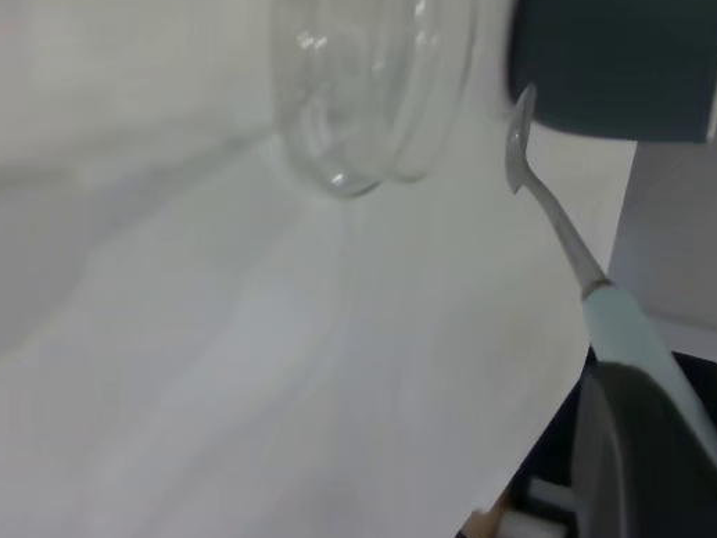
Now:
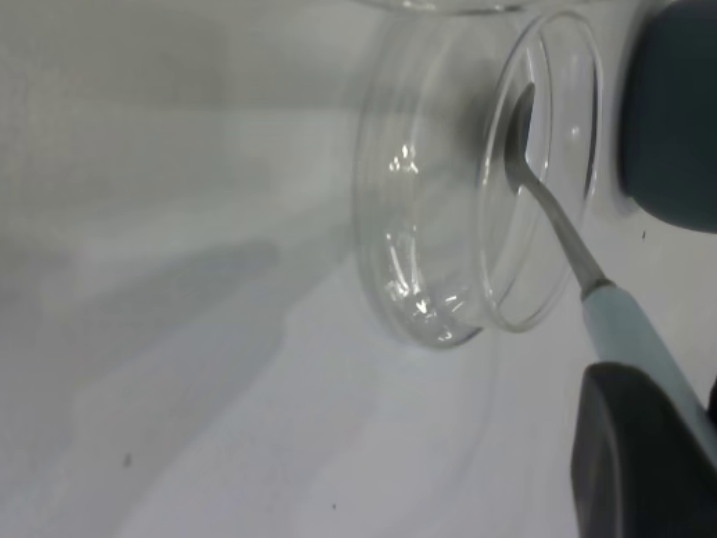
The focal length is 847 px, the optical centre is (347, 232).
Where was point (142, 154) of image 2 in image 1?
out of view
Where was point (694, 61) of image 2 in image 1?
out of view
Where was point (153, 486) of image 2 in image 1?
[157, 223]
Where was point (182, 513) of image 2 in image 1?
[174, 254]
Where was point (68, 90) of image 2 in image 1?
out of view
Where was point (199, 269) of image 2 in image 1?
[201, 54]
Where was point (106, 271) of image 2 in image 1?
[141, 32]
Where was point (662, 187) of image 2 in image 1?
[543, 93]
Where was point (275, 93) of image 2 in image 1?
out of view
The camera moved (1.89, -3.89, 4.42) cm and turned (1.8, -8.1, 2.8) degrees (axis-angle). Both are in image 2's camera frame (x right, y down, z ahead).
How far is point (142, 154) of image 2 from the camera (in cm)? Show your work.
In image 1: out of view, so can't triangulate
Estimated depth ≈ 13.3 cm
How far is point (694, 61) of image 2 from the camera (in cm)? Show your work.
In image 1: out of view, so can't triangulate
Estimated depth ≈ 30.5 cm
